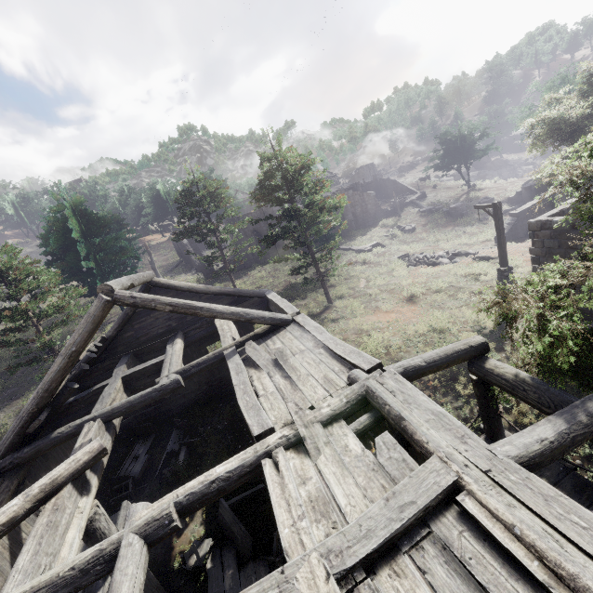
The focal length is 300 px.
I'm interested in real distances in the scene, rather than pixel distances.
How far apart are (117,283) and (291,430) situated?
668cm

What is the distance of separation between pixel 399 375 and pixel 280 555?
586 centimetres

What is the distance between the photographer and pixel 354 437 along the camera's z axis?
4.83 meters

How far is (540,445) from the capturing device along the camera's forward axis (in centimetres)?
374

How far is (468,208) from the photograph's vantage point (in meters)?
38.0

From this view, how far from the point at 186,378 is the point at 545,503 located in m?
8.61

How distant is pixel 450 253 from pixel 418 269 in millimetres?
2950

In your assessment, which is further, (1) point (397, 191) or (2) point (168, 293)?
(1) point (397, 191)

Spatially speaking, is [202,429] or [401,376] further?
[202,429]

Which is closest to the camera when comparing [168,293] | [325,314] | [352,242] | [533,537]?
[533,537]

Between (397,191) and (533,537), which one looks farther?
(397,191)

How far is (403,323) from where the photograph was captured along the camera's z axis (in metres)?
15.2

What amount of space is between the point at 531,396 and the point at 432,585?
12.6 ft

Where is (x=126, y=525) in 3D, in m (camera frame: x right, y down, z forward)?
(-2.57, 3.47, 4.51)

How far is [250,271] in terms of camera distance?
3300 cm

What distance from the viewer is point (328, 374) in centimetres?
652

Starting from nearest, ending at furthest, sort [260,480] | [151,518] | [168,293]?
1. [151,518]
2. [260,480]
3. [168,293]

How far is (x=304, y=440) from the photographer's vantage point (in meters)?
4.97

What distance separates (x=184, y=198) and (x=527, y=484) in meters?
26.0

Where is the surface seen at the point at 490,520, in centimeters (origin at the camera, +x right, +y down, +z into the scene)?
(204, 235, 313)

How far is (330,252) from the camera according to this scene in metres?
18.4

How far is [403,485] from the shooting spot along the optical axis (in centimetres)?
372

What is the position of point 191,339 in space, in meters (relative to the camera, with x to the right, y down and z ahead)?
(-4.67, 1.93, 13.29)
